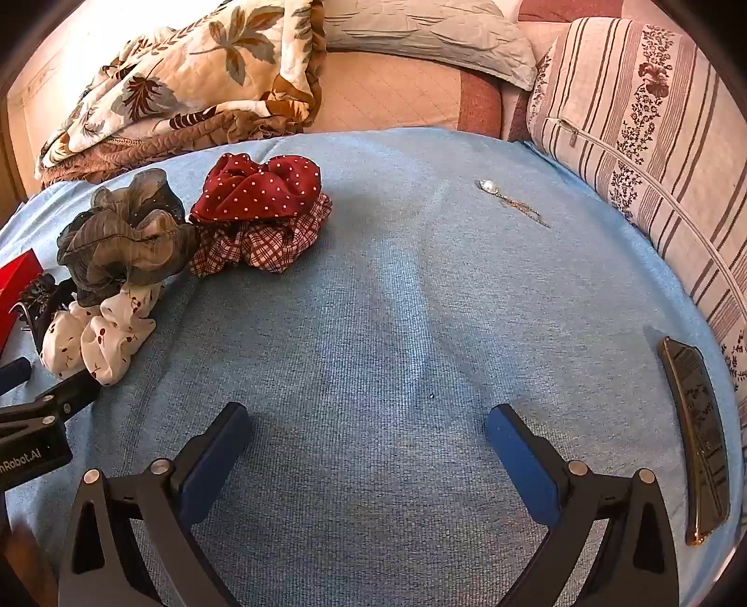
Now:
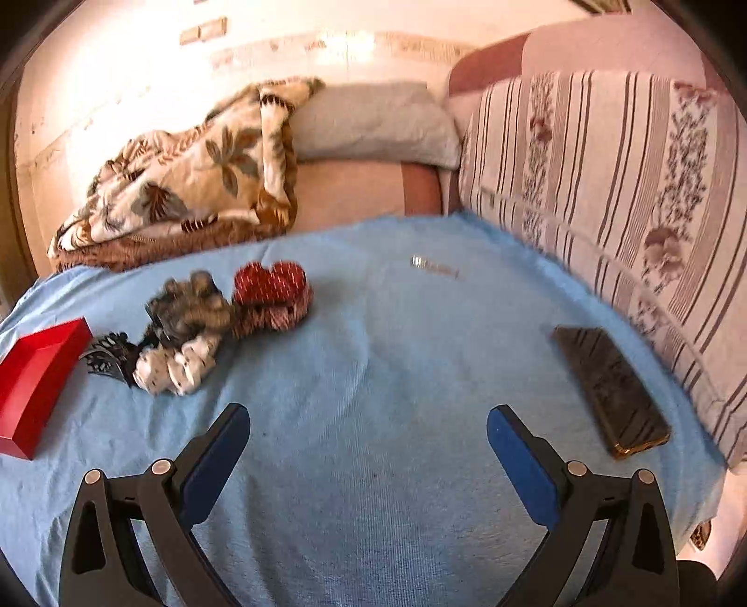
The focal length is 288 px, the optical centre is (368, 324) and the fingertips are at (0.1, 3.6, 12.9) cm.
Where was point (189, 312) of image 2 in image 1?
[101, 246]
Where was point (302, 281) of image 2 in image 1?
[314, 187]
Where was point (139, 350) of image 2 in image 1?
[55, 308]
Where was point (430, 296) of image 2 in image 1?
[508, 241]
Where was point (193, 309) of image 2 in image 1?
[107, 242]
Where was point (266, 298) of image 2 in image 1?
[246, 211]
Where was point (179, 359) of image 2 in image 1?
[95, 328]
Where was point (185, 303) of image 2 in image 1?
[98, 232]
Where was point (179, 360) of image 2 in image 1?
[95, 328]
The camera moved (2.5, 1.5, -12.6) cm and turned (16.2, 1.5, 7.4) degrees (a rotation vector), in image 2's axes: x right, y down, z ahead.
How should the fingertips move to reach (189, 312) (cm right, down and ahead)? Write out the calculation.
Match in image 1: (101, 246)
Lens distortion: too large to triangulate
Estimated depth ≈ 21.4 cm
Right of the camera ≈ -15.5 cm
Down from the camera ≈ -1.1 cm
Offset = (right, down, depth) − fingertips = (-15.5, -1.1, 21.4) − (0.1, 3.6, 12.9) = (-15.6, -4.7, 8.5) cm
Would the fingertips close on that exact spot? no
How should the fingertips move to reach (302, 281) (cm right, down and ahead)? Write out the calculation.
Match in image 1: (314, 187)
Lens distortion: small
With the camera's turn undone = (314, 187) rotated by (-16.2, -1.5, -7.4) degrees = (300, 284)
Shift in y = 284 − 281 = 3 px, too small to triangulate
Estimated depth ≈ 28.3 cm
Right of the camera = (x − centre x) × depth / focal length = (302 − 368) × 28.3 / 288 = -6.5 cm
Down from the camera = (y − centre y) × depth / focal length = (281 − 324) × 28.3 / 288 = -4.2 cm
Offset = (right, down, depth) − fingertips = (-6.5, -4.2, 28.3) − (0.1, 3.6, 12.9) = (-6.6, -7.8, 15.4) cm
Would the fingertips close on that exact spot? no
